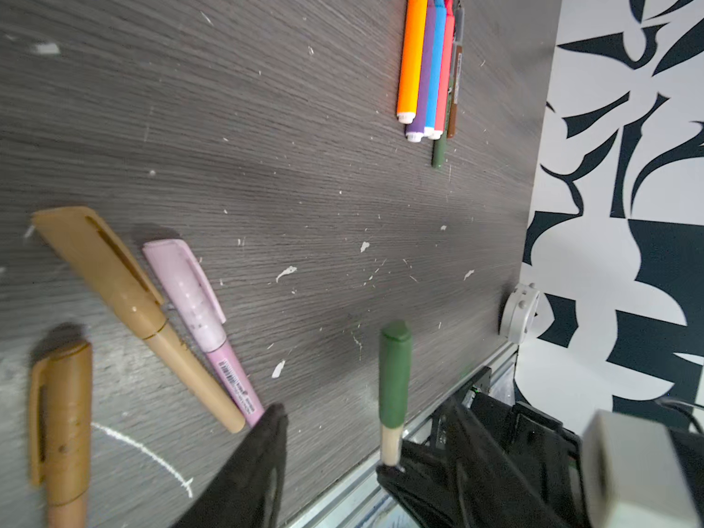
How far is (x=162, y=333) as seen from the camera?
144 millimetres

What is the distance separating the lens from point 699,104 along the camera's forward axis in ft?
1.616

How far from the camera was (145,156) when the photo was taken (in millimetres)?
135

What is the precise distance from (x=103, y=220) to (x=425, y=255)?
27.1 cm

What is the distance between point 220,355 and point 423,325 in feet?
0.798

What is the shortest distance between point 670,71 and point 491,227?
44.3cm

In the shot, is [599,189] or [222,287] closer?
[222,287]

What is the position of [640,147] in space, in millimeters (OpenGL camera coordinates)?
(538, 203, -548)

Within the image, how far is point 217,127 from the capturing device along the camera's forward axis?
0.154 metres

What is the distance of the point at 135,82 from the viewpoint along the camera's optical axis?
0.127m

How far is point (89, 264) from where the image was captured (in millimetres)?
120

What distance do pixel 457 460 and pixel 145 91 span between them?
0.170 m

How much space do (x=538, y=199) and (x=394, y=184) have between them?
0.552 m

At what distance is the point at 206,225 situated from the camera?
0.160m

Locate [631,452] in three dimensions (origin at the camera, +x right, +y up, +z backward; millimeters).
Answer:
(99, -62, -110)

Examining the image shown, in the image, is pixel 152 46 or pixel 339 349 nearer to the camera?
pixel 152 46

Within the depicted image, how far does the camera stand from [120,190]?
0.132 m

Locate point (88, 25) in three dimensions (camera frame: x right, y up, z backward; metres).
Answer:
(-0.097, 0.082, -0.114)

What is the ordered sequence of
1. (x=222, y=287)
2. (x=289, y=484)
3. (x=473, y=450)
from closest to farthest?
1. (x=473, y=450)
2. (x=222, y=287)
3. (x=289, y=484)

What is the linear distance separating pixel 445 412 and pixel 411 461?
26.6cm

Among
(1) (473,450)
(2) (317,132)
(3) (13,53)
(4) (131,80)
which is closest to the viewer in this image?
(1) (473,450)

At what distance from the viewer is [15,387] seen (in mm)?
122
